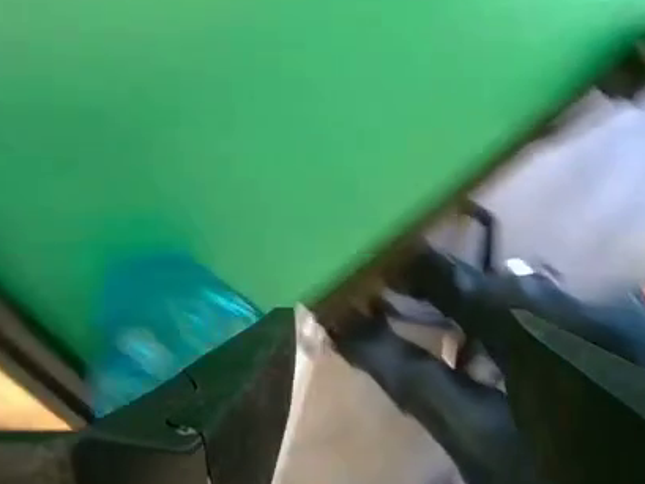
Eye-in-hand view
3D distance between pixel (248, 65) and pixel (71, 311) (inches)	5.7
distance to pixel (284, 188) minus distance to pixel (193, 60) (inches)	1.7
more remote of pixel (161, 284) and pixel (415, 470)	pixel (415, 470)
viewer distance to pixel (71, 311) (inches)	9.7
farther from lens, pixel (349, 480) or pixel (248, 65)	pixel (349, 480)
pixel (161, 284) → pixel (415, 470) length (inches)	51.7
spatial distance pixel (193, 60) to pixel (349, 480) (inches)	48.5
